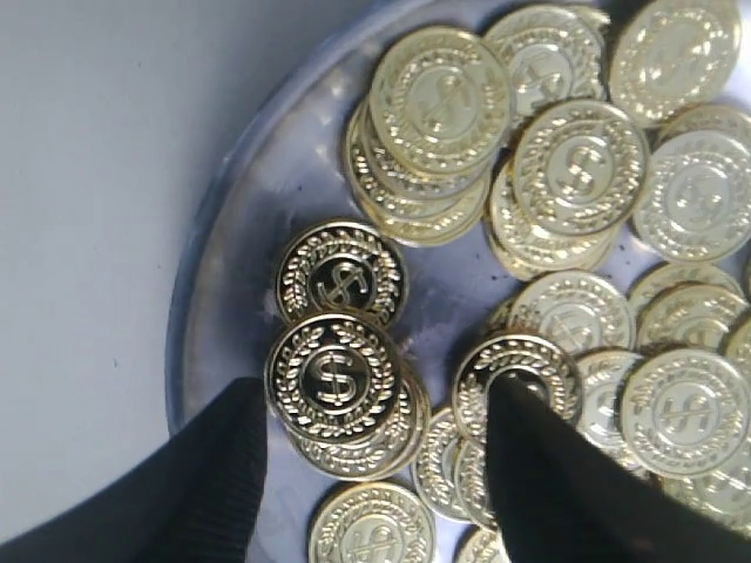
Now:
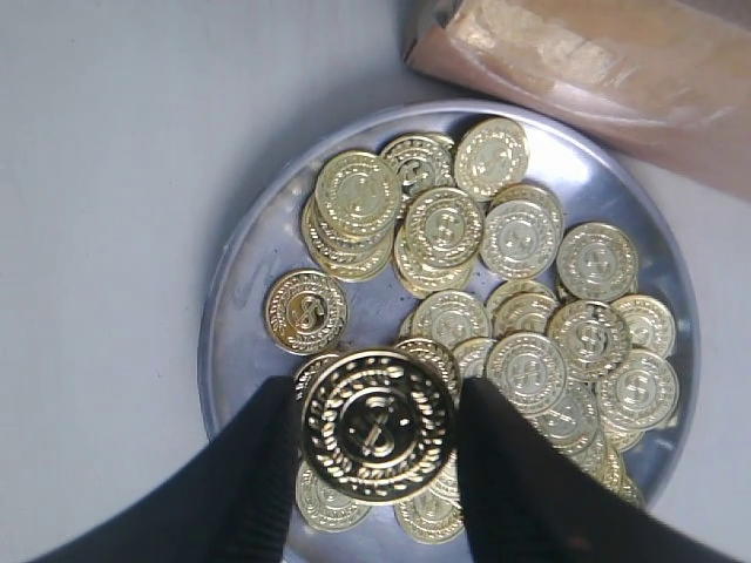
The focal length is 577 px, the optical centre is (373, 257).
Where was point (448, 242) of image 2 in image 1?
[583, 193]
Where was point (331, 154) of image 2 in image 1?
[400, 30]
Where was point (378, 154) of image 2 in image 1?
[481, 35]
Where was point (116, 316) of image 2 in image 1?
[54, 270]
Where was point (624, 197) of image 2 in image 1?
out of view
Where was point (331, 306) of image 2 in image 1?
[380, 280]
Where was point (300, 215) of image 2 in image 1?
[343, 132]
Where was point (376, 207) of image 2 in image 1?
[469, 127]
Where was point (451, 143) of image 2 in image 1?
[607, 24]
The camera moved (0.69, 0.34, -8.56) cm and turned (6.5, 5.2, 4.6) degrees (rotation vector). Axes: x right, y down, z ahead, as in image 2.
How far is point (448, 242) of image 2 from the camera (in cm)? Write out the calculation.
In image 1: (583, 193)
Lens distortion: small
Without the rotation = (583, 193) rotated by (-6.5, -5.2, -4.6) degrees = (521, 246)
Shift in x = 521 - 448 = 73 px
Pixels from centre = 521 - 373 = 148 px
Depth = (focal length * move right - pixels from centre * move ahead) / shift = (577 * 0.69 - 148 * (-8.56)) / 73 = (398.13 - (-1266.88)) / 73 = 1665.01 / 73 = 22.8 cm
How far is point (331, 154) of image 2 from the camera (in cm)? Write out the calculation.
In image 1: (400, 30)
Lens distortion: small
Without the rotation = (400, 30) rotated by (-6.5, -5.2, -4.6) degrees = (332, 103)
Shift in y = 103 - 154 = -51 px
Pixels from centre = 103 - 257 = -154 px
Depth = (focal length * move down - pixels from centre * move ahead) / shift = (577 * 0.34 - (-154) * (-8.56)) / (-51) = (196.18 - 1318.24) / (-51) = -1122.06 / (-51) = 22.0 cm
